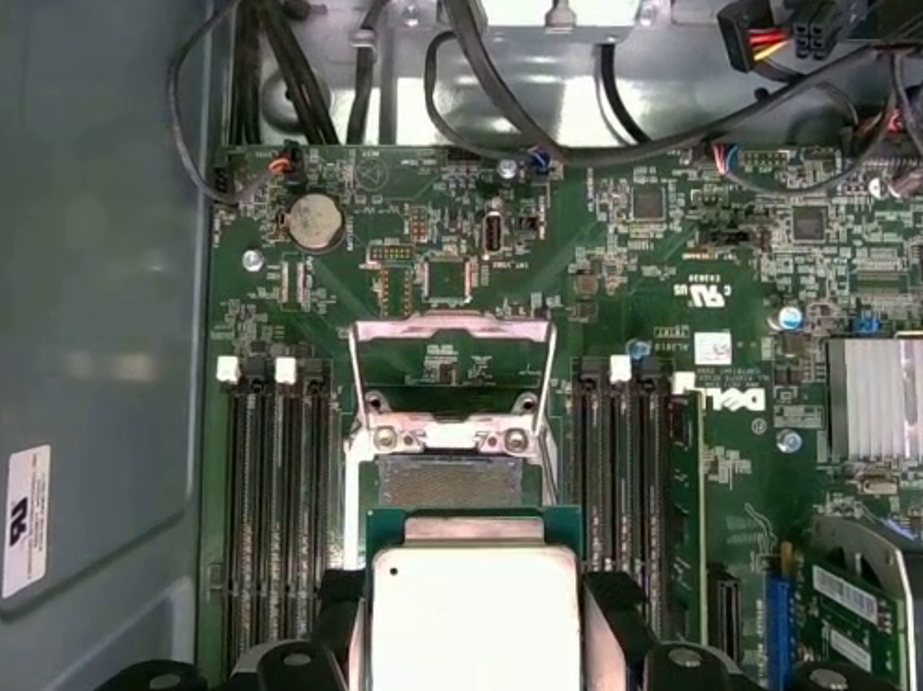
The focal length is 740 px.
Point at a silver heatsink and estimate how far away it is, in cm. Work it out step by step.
Pixel: (901, 396)
Edge pixels: (902, 338), (902, 457)
Size in pixels = 457 - 338 = 119 px
Actual size ≈ 4.1 cm
Distance from the camera = focal length × actual size / size in pixels = 740 × 4.1 / 119 = 25.5 cm
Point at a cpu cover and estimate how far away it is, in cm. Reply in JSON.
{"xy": [454, 359], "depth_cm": 26.8}
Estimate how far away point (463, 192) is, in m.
0.274
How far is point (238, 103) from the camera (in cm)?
29.3
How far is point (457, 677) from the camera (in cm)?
14.2
